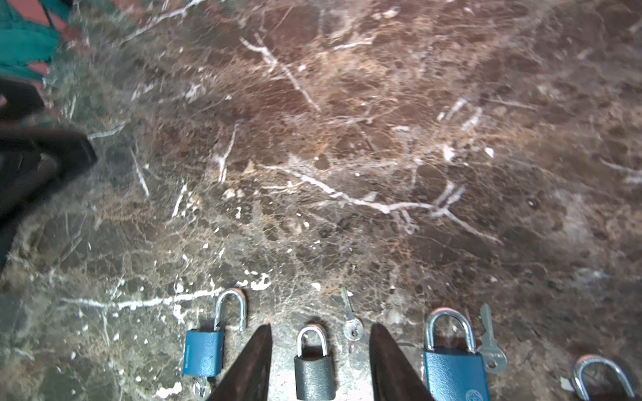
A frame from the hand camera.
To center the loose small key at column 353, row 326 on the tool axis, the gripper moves 3.1 cm to the right and 7.9 cm down.
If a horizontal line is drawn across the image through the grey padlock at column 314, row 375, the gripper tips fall above it.
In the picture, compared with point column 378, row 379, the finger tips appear higher.
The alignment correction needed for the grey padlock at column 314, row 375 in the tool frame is 0.1 cm to the left and 10.5 cm down.
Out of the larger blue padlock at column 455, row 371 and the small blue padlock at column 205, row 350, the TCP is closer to the larger blue padlock.
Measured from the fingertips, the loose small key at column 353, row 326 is 10.7 cm away.
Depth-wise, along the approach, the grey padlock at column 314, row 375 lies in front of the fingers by 4.3 cm.
